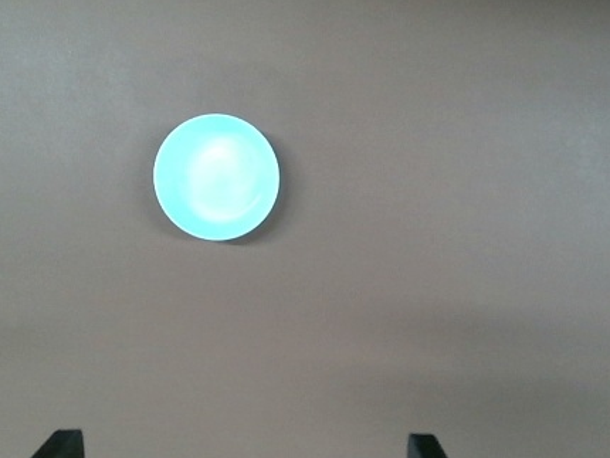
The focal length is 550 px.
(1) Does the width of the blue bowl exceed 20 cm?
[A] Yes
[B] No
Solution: [B]
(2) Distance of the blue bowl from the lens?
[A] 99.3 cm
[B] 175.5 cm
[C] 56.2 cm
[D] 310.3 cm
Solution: [C]
